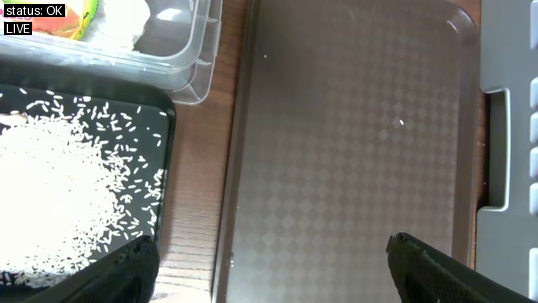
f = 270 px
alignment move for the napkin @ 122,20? 128 millimeters left, 71 millimeters up.
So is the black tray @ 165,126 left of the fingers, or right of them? Left.
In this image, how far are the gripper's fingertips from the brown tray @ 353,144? Approx. 238 millimeters.
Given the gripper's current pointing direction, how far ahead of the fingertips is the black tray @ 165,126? Approx. 174 millimeters.
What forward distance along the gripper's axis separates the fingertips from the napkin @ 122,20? Approx. 188 millimeters.
